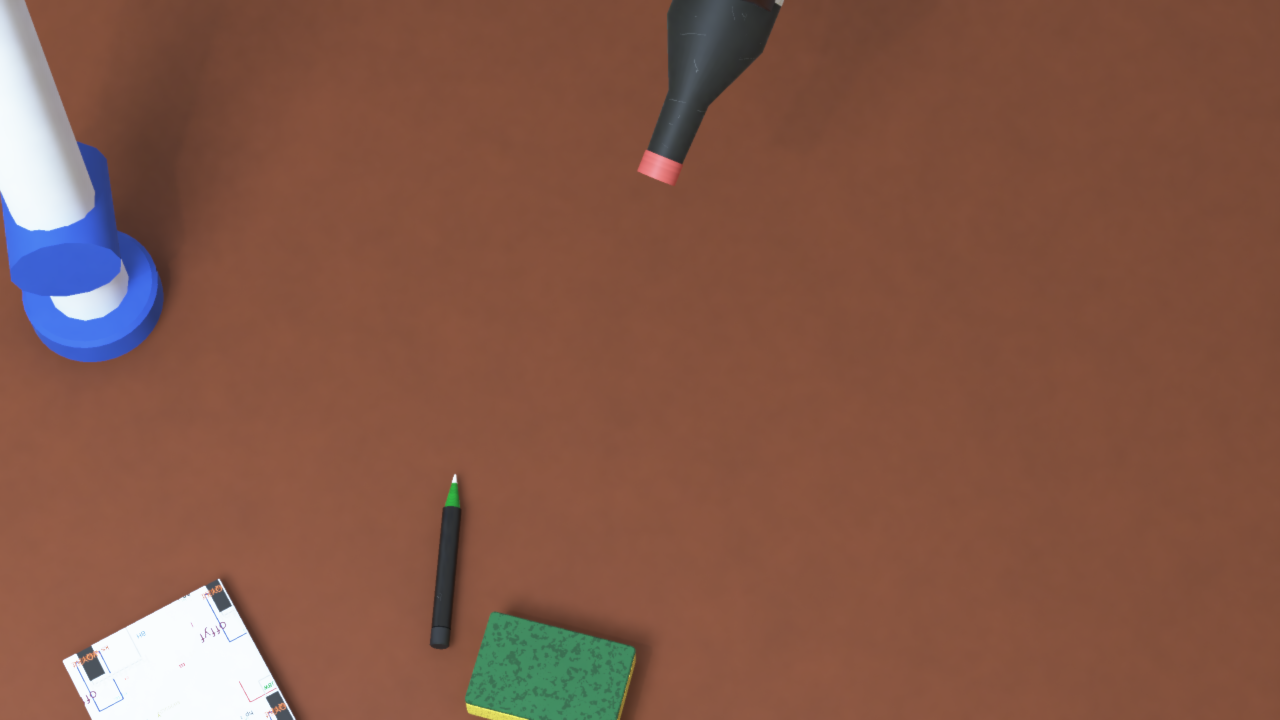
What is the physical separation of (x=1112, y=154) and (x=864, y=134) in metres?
0.21

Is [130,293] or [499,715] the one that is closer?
[499,715]

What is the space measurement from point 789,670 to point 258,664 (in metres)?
0.41

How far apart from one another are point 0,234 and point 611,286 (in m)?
0.51

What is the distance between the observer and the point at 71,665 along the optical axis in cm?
182.6

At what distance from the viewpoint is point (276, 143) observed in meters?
2.04

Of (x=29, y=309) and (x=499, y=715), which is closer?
(x=499, y=715)

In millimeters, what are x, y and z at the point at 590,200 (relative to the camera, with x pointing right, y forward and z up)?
(-42, 2015, 134)

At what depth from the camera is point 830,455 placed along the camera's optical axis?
1918mm

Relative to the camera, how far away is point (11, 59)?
1.59 metres

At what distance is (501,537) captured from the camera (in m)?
1.89

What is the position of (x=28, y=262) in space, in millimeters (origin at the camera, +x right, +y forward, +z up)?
(-459, 1797, 73)

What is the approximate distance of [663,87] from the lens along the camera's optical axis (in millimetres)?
2063

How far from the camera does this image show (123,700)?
5.952 feet

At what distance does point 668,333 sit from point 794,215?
15.3 centimetres

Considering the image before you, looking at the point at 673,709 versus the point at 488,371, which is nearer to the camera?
the point at 673,709

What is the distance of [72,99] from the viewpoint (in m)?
2.05
